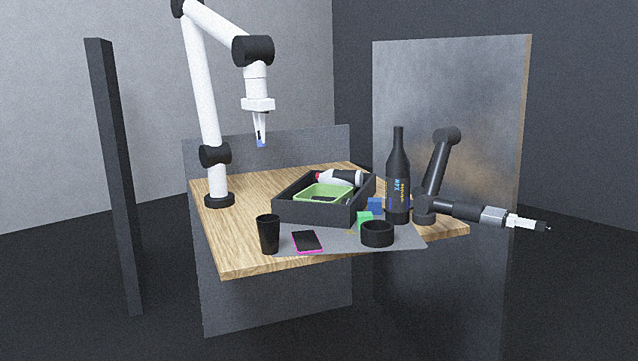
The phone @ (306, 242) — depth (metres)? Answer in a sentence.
It's 1.31 m away.
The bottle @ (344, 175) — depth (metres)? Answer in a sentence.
It's 1.68 m away.
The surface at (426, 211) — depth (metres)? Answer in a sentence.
It's 1.24 m away.
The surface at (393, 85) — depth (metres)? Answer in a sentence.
It's 2.04 m away.
